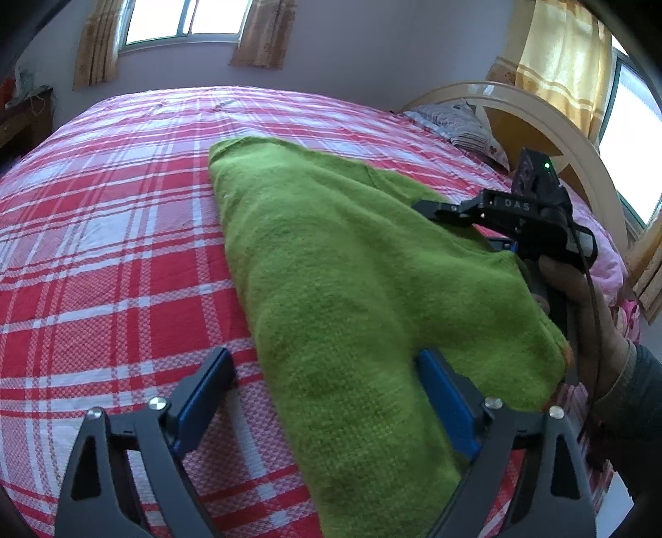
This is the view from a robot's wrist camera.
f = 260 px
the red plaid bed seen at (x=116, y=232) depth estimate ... 141mm.
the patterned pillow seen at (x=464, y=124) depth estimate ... 930mm.
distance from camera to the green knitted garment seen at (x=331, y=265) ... 104mm.
